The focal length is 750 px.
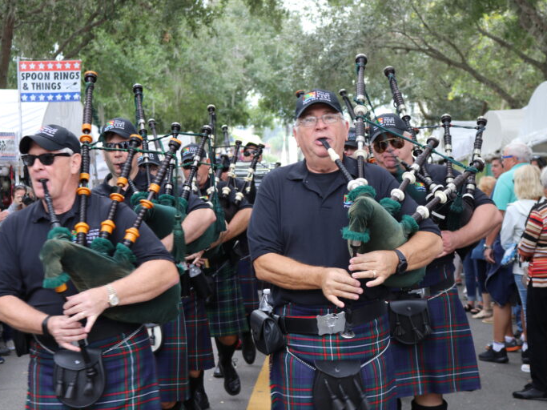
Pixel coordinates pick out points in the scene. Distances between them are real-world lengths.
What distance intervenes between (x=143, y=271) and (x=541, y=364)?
365cm

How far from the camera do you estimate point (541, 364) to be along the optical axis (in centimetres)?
534

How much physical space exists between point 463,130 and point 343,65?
4213mm

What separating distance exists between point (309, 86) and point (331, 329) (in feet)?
61.9

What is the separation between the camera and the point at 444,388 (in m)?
3.92

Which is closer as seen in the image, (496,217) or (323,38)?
(496,217)

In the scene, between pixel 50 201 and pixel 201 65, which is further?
pixel 201 65

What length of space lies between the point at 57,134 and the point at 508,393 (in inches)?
165

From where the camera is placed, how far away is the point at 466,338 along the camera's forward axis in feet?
13.1

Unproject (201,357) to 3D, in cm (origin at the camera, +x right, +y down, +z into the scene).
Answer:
(-48, 101, 498)

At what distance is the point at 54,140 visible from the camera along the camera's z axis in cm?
284

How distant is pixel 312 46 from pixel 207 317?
1598 cm

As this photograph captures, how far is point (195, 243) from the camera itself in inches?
175

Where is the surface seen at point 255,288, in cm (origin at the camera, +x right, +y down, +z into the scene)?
(-16, 77, 695)

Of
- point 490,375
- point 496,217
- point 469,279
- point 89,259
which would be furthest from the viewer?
point 469,279

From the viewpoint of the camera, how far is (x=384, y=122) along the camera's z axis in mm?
4342

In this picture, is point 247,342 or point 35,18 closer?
point 247,342

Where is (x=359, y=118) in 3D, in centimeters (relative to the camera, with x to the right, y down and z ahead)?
(37, -37, 323)

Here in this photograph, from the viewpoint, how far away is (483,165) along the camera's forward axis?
13.0 ft

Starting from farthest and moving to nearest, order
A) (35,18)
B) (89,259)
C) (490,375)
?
1. (35,18)
2. (490,375)
3. (89,259)

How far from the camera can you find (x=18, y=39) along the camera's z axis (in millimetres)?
15777

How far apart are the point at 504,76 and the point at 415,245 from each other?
20254 mm

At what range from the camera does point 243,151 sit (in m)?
7.14
